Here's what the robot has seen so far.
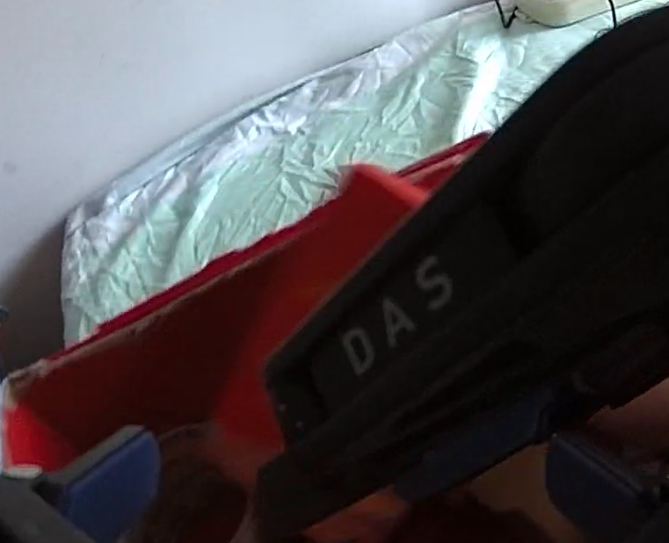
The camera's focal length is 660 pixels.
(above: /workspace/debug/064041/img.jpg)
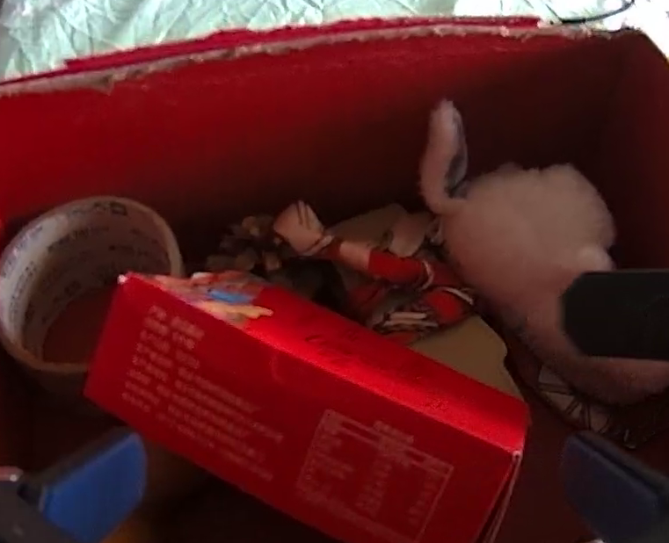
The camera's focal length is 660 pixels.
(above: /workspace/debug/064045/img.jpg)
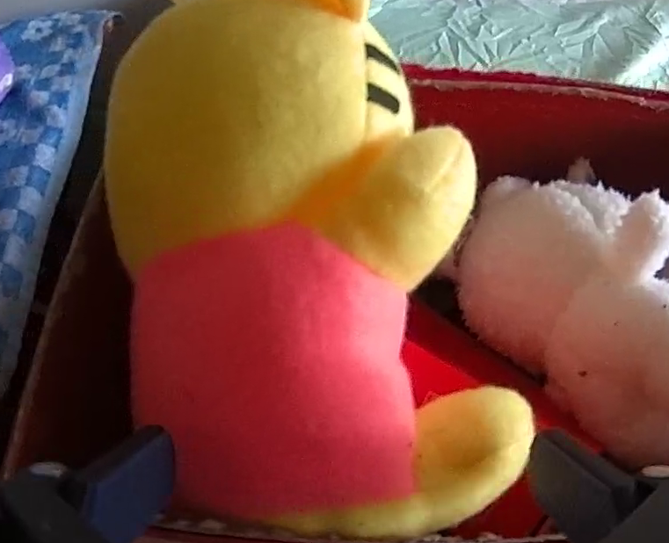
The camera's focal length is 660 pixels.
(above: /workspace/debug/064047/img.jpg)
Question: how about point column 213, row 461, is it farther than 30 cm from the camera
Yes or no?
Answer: No.

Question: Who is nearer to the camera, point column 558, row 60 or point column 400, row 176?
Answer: Point column 400, row 176.

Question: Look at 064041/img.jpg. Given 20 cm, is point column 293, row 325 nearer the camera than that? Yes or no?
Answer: No.

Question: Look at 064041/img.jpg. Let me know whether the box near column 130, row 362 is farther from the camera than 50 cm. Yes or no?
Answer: No.

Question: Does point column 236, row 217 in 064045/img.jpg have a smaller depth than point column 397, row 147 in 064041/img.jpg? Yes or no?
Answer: Yes.

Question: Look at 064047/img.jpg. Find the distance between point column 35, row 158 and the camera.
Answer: About 43 cm.

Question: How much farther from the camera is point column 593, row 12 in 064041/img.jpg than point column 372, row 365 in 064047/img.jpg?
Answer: 42 cm.

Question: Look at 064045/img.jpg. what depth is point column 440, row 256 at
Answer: About 28 cm.

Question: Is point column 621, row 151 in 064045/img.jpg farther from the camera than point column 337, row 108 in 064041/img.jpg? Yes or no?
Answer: No.

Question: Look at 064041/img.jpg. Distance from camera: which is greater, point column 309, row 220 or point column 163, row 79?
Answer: Point column 163, row 79.

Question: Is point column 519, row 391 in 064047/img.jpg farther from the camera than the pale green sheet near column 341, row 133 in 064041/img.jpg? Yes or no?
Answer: No.

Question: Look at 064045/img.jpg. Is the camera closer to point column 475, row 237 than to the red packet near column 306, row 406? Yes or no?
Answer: No.

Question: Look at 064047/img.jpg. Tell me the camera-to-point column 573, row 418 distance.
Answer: About 22 cm.

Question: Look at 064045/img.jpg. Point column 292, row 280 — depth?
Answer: About 27 cm.

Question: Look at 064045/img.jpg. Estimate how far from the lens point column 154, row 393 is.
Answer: About 18 cm.

